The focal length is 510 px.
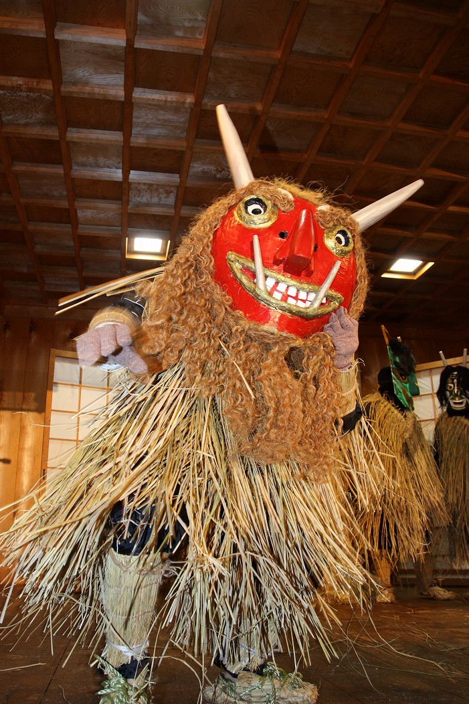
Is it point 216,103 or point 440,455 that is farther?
point 440,455

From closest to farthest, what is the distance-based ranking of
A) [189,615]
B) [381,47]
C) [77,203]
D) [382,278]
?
[189,615], [381,47], [77,203], [382,278]

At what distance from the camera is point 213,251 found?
112cm

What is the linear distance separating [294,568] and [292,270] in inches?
24.0

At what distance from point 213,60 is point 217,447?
5.68 feet

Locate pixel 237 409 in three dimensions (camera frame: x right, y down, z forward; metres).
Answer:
(0.01, 0.12, 1.02)

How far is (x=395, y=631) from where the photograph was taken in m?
1.67

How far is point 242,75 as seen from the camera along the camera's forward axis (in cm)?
215

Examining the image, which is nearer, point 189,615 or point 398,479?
point 189,615

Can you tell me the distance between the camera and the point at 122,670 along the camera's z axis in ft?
2.97

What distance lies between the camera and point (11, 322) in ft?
12.5

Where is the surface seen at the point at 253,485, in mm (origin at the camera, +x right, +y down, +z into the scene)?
(38, 274, 1040)

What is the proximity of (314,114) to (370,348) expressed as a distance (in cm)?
238

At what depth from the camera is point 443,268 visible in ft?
12.0

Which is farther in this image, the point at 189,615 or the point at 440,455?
the point at 440,455

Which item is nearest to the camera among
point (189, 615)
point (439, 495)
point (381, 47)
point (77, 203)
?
point (189, 615)

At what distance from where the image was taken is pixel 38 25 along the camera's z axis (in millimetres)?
1840

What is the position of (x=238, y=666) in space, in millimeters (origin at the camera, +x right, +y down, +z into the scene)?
(8, 652, 1046)

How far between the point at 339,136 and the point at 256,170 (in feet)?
1.49

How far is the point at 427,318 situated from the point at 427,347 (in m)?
0.27

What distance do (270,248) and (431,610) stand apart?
178 cm

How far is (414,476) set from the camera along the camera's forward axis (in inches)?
95.8

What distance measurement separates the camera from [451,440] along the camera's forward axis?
2.64 meters
